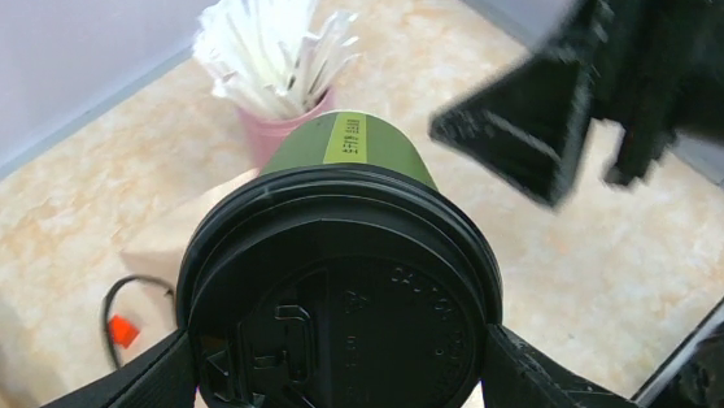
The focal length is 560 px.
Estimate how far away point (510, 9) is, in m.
0.850
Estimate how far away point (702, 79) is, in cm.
20.4
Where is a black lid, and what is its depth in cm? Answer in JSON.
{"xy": [337, 295], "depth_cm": 13.3}
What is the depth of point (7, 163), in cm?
73.2
